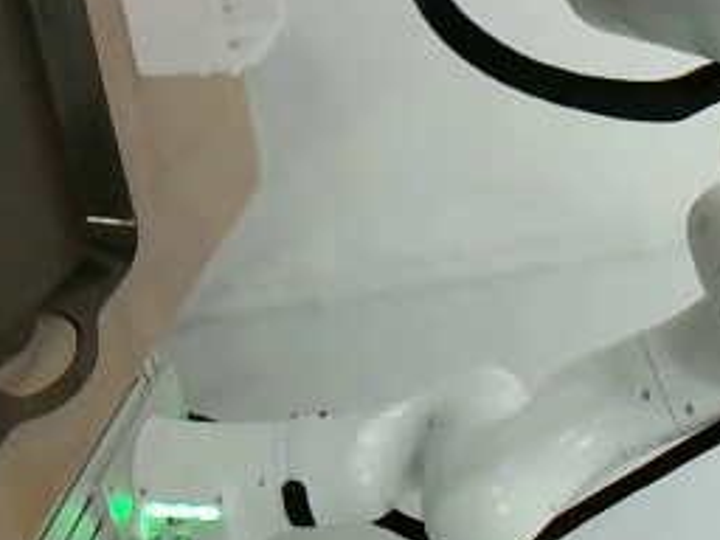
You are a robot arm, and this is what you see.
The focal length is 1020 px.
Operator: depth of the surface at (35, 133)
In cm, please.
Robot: 56.6 cm
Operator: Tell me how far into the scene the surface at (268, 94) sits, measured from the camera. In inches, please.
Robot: 66.1 in
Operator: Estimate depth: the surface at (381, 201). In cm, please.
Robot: 172.8 cm
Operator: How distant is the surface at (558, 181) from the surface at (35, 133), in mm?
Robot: 1206 mm
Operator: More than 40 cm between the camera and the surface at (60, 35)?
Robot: yes
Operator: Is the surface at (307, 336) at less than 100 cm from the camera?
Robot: no
